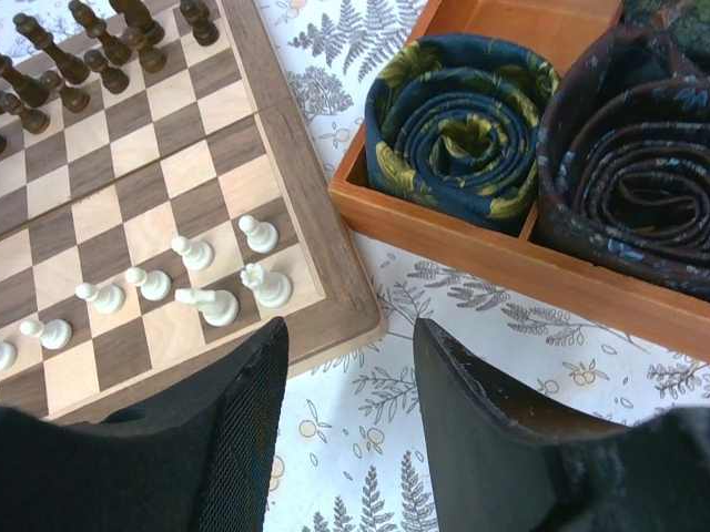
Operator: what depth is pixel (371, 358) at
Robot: 23.9 cm, roughly.
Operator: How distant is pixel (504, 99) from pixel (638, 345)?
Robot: Just about 12.6 cm.
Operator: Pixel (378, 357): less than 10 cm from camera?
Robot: nope
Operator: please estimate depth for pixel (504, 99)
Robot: Its depth is about 22.0 cm.
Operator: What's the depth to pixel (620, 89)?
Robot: About 18.9 cm from the camera.
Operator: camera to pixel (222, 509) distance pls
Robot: 7.6 cm or so.
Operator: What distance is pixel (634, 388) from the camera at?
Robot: Looks like 20.7 cm.
